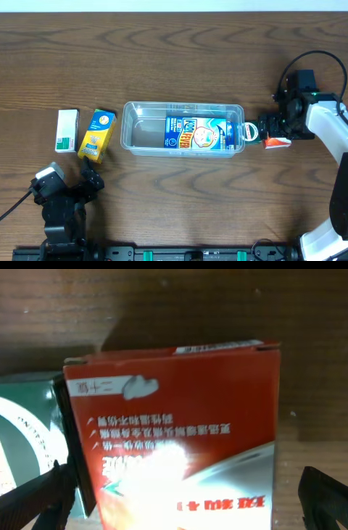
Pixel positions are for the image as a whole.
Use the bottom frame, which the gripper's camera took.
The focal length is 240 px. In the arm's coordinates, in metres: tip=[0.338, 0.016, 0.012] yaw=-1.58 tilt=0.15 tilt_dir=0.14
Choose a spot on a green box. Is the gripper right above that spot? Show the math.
Green box: at (0, 443)
Spot straight below the gripper: (186, 484)
Error right in the picture ≈ -0.073 m
Error up in the picture ≈ 0.017 m
Picture right, in the arm's axes = (cos(yaw), sin(yaw)) = (cos(-1.58), sin(-1.58)) = (-0.009, -1.000)
Picture up, in the arm's axes = (-sin(yaw), cos(yaw)) = (1.000, -0.009)
Move = error right × picture right + error up × picture up = -0.073 × (-0.009, -1.000) + 0.017 × (1.000, -0.009) = (0.018, 0.073) m
New position = tip + move = (0.338, 0.016) + (0.018, 0.073) = (0.356, 0.089) m
Length of the move = √(0.018² + 0.073²) = 0.075 m
Lined up (within 0.02 m)? 0.075 ≥ 0.02, so no
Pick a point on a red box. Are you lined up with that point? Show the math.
Red box: at (182, 436)
Spot straight below the gripper: (186, 484)
Error right in the picture ≈ -0.001 m
Error up in the picture ≈ 0.025 m
Picture right, in the arm's axes = (cos(yaw), sin(yaw)) = (cos(-1.58), sin(-1.58)) = (-0.009, -1.000)
Picture up, in the arm's axes = (-sin(yaw), cos(yaw)) = (1.000, -0.009)
Move = error right × picture right + error up × picture up = -0.001 × (-0.009, -1.000) + 0.025 × (1.000, -0.009) = (0.025, 0.001) m
New position = tip + move = (0.338, 0.016) + (0.025, 0.001) = (0.363, 0.017) m
Length of the move = √(0.025² + 0.001²) = 0.025 m
Lined up (within 0.02 m)? 0.025 ≥ 0.02, so no
